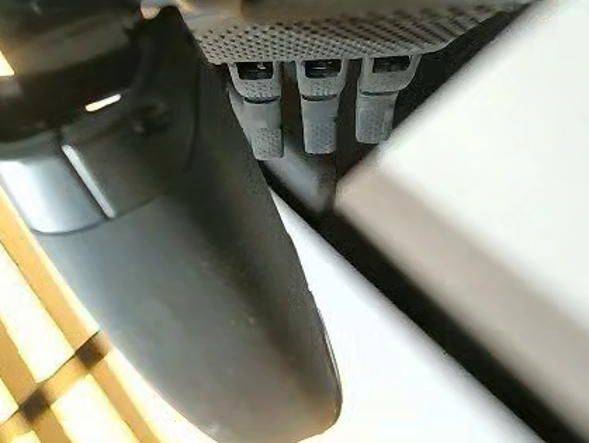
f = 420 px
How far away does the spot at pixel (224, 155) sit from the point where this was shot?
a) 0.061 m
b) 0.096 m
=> a
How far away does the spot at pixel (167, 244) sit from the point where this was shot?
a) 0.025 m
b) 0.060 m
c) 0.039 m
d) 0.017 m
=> b
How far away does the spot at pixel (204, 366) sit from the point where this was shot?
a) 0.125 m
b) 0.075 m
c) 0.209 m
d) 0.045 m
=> b
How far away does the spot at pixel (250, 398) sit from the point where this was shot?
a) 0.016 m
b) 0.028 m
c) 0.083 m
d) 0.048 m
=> c
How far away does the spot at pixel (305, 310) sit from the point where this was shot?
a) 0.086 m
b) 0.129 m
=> a
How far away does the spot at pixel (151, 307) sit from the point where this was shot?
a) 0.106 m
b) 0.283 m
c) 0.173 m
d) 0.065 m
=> d
